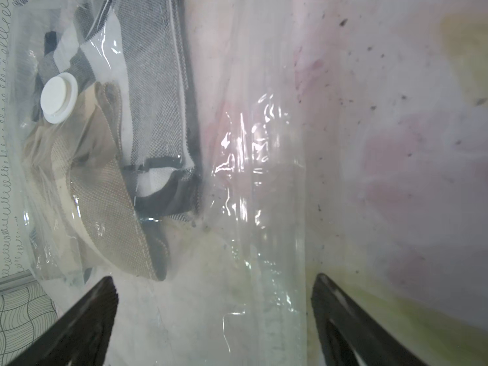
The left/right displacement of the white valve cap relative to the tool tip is 6.2 inches to the left.
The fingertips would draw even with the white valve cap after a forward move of 6.5 inches.
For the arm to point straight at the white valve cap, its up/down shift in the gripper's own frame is 1.8 inches up.
